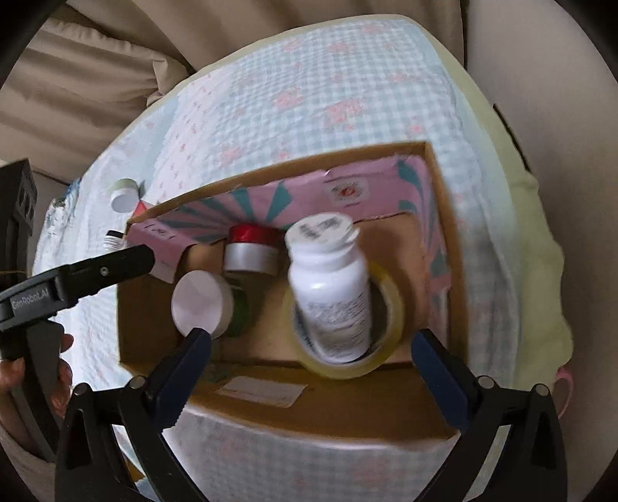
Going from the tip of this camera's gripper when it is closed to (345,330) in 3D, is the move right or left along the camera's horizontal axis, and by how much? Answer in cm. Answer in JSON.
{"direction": "right", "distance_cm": 2.2}

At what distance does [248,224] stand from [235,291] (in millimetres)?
65

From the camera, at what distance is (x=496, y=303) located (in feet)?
0.503

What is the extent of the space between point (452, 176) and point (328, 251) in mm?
164

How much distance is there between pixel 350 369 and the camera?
0.158 metres

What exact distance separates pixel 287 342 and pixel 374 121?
254 millimetres

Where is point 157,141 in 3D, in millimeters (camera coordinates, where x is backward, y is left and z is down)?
(-416, 358, -285)

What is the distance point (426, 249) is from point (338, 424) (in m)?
0.131

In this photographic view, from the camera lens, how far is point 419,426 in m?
0.092

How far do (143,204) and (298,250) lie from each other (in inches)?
13.55

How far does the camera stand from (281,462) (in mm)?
188

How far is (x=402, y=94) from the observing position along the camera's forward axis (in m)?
0.218

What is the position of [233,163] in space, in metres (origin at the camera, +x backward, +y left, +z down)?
(-0.292, 0.104, -0.137)

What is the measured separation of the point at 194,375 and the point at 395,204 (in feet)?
0.584

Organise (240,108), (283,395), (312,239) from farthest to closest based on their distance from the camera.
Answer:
1. (240,108)
2. (283,395)
3. (312,239)

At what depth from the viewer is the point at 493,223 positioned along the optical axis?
16.3 cm

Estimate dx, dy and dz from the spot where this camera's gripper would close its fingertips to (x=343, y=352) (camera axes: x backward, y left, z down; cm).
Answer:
(-2.7, -2.3, 2.5)

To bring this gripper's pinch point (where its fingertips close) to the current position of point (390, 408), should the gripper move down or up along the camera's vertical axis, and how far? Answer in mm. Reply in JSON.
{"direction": "down", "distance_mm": 50}

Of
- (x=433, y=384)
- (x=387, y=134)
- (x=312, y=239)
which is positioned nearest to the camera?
(x=433, y=384)

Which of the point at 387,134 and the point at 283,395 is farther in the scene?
the point at 387,134

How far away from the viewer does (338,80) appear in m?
0.258

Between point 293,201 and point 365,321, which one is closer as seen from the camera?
point 365,321

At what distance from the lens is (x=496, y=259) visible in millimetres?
160

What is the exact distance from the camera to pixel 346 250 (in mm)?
123

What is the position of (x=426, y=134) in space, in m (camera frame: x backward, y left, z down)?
(-0.201, -0.124, -0.137)

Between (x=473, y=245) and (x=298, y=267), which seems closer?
(x=298, y=267)

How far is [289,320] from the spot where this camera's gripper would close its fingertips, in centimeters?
5.5
